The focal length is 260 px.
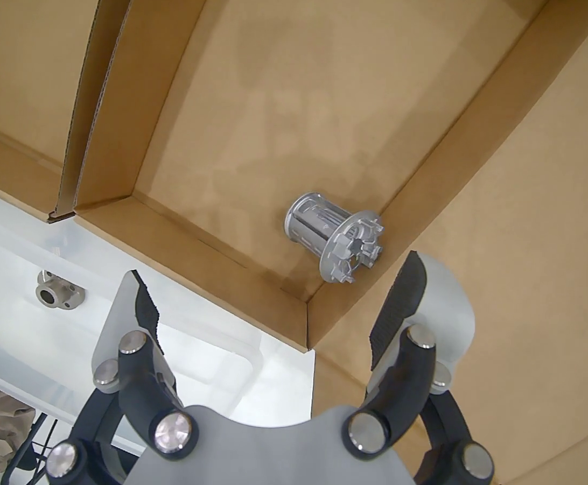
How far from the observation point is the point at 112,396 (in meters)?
0.073

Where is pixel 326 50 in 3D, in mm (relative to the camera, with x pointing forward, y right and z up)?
(185, 24, 140)

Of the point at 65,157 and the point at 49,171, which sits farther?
the point at 49,171

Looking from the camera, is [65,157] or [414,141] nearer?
[65,157]

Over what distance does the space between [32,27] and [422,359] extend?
361mm

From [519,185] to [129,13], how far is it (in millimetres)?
239

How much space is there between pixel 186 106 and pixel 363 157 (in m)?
0.152

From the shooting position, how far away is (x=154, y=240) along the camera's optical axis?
0.664 ft

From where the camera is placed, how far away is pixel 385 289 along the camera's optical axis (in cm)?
18.4

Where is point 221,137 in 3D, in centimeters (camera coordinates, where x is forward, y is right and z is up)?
(21.5, -6.2, 8.7)

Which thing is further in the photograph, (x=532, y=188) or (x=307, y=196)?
(x=307, y=196)

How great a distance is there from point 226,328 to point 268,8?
0.792 ft

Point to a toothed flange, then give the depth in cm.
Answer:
[333, 242], 17.2 cm

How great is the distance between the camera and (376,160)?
210mm

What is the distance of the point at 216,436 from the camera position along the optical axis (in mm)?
59

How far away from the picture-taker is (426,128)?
0.646ft

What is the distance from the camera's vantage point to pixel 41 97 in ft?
0.680

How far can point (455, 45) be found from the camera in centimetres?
17.4
